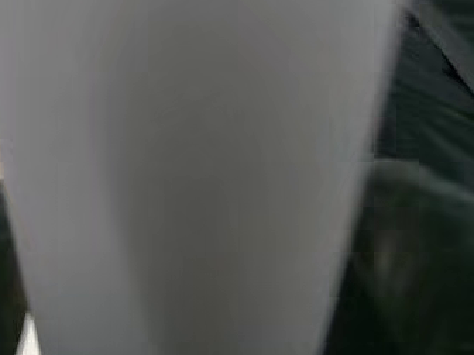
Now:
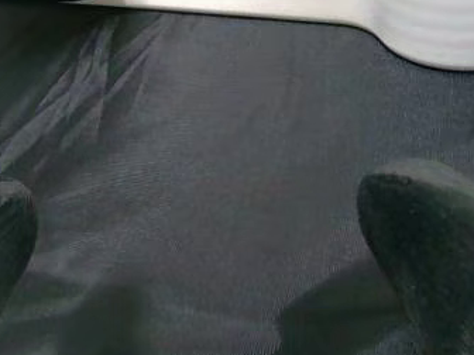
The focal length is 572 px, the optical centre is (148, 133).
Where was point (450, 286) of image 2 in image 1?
on the gripper
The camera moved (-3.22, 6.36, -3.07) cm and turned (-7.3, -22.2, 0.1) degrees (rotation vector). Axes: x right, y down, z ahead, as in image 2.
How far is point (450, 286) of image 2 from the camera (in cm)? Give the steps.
Same point in image 1: it moves with the camera, so can't triangulate
Depth by eye ≈ 7.3 cm
